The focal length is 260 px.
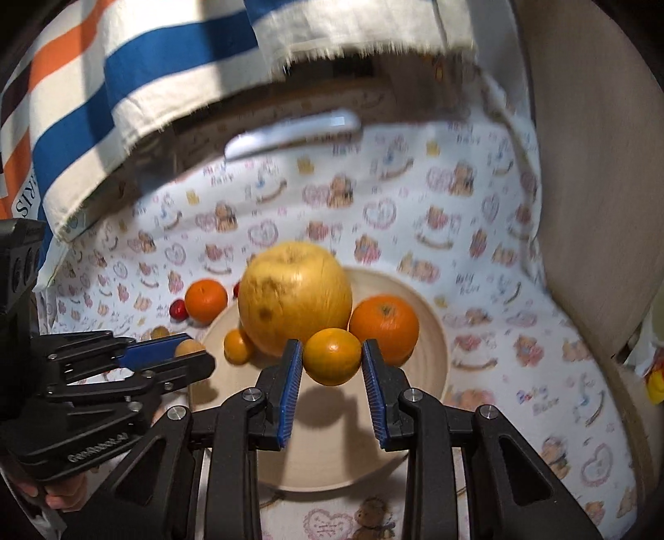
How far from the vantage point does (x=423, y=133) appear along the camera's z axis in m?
0.211

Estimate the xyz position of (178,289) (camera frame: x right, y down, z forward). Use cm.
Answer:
(-21.3, 1.3, 30.8)

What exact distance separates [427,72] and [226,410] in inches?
11.82

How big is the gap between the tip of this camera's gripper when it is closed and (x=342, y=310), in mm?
48

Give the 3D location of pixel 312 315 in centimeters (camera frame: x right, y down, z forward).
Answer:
(-1.2, 2.2, 15.8)

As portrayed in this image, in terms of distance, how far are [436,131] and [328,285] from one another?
0.628 feet

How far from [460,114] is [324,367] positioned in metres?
0.282

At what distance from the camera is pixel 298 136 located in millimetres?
205

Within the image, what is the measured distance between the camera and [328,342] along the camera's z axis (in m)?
0.114

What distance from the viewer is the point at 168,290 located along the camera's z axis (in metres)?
0.310

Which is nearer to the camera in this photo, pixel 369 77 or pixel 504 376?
pixel 504 376

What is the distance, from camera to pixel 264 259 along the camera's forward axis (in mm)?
174

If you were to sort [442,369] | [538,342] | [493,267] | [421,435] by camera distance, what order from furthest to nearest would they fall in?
[493,267] → [538,342] → [442,369] → [421,435]

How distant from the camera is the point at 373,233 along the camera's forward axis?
0.271 meters

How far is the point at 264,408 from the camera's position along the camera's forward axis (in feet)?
0.238

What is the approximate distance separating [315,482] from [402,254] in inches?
9.07

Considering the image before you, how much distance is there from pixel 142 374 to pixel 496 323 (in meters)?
0.275

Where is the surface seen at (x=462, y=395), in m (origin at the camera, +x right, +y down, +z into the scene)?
(0.094, 0.083, 0.153)

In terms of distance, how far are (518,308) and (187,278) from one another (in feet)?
1.321

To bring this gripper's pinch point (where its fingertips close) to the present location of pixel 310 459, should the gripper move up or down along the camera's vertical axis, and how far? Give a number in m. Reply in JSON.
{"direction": "down", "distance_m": 0.073}

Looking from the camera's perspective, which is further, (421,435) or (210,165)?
(210,165)

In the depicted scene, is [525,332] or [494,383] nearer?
[494,383]

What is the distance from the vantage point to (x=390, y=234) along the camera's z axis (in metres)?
0.265

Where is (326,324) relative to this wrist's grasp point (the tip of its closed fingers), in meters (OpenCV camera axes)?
(-0.005, -0.007, 0.036)

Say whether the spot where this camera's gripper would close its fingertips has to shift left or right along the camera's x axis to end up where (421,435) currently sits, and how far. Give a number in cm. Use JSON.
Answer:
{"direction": "right", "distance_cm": 2.3}

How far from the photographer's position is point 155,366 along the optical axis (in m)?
0.108

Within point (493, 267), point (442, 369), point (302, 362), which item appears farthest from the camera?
point (493, 267)
